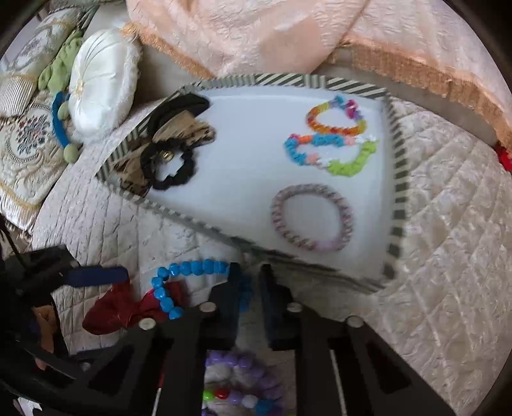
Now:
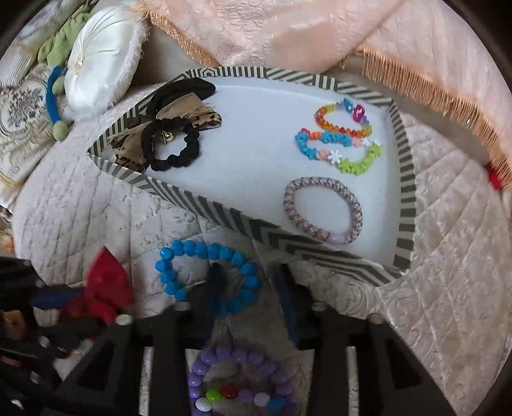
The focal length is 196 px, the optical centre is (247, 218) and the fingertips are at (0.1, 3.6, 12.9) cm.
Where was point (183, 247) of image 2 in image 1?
[179, 267]
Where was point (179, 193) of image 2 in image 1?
[172, 214]
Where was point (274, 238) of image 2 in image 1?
[256, 252]
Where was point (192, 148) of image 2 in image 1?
[187, 166]
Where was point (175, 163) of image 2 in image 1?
[172, 182]
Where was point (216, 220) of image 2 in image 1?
[208, 235]
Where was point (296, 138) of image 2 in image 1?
[286, 144]
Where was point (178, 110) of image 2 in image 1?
[173, 129]
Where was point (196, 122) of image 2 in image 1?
[192, 138]
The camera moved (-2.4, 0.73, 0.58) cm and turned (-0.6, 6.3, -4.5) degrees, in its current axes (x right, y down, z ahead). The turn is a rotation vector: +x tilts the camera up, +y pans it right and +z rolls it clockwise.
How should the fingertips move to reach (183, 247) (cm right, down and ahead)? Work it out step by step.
Same point in image 1: (179, 267)
Lens distortion: too large to triangulate
Depth by eye ≈ 13.2 cm
Right of the camera ≈ -4.5 cm
Down from the camera ≈ 2.0 cm
Offset = (right, down, depth) - fingertips = (-4.5, 2.0, 13.2) - (0.1, 3.6, 12.9) = (-4.6, -1.6, 0.3) cm
Between the fingers? maybe
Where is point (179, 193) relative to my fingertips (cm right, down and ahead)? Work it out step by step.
Same point in image 1: (172, 214)
Lens distortion: small
Corrected for the turn = (172, 214) rotated by (0.6, -6.3, 4.5) degrees = (147, 205)
Shift in x = 147 - 179 = -32 px
Pixels from centre = 147 - 247 = -100 px
Depth = (focal length * move right - pixels from centre * move ahead) / shift = (196 * (-2.4) - (-100) * 0.58) / (-32) = (-470.4 - (-58)) / (-32) = -412.4 / (-32) = 12.9 cm
Right of the camera ≈ -4.7 cm
Down from the camera ≈ -1.7 cm
Offset = (right, down, depth) - fingertips = (-4.7, -1.7, 12.9) - (0.1, 3.6, 12.9) = (-4.8, -5.3, 0.0) cm
Between the fingers? no
